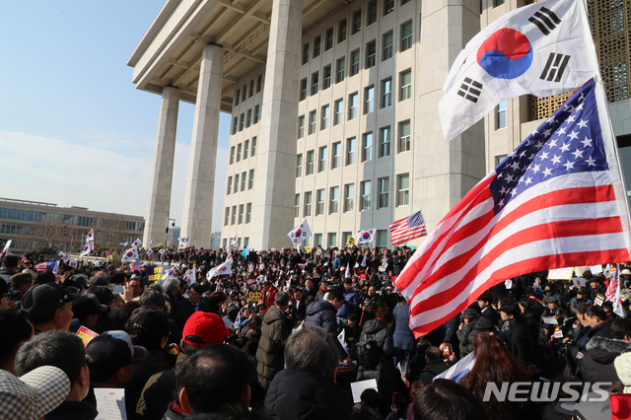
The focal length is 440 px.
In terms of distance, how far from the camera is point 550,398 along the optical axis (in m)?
2.92

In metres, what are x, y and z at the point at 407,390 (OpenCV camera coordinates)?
(1.03, 2.02, 4.87)

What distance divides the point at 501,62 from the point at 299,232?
18.6 m

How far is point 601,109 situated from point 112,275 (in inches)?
301

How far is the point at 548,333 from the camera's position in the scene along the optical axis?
712cm

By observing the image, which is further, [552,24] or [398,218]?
[398,218]

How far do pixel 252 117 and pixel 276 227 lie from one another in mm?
18502

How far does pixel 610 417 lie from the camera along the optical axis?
2.52 m

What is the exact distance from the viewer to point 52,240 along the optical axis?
79.4m

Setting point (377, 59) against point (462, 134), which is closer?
point (462, 134)

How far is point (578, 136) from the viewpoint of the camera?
3779 mm

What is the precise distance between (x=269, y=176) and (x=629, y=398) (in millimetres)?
28707

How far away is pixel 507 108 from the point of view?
2375cm

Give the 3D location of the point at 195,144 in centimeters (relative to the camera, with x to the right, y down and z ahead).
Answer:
(-1185, -648, 4316)

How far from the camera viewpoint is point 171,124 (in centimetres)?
5253

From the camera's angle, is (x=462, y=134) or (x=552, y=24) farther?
(x=462, y=134)

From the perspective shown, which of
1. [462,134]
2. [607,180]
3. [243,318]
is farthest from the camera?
[462,134]

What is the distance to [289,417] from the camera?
2328 millimetres

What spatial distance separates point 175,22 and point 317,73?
51.7 ft

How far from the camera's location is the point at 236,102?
160 ft

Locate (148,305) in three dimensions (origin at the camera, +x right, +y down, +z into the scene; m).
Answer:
(-1.78, 1.01, 4.64)

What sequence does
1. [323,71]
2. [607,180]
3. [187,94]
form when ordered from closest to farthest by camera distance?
[607,180]
[323,71]
[187,94]

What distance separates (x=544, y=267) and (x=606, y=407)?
122cm
